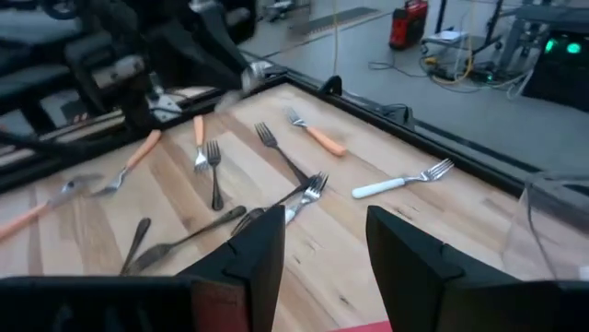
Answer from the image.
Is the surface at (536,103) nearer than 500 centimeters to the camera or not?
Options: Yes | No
Yes

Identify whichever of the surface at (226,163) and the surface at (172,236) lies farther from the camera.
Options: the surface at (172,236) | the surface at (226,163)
the surface at (226,163)

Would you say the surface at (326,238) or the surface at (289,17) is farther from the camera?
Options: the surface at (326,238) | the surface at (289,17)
the surface at (289,17)

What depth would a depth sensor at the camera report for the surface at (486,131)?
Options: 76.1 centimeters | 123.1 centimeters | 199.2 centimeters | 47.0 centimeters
199.2 centimeters

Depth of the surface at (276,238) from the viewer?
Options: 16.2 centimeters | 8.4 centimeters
8.4 centimeters

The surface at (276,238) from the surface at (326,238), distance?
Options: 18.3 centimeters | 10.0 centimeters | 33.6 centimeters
33.6 centimeters

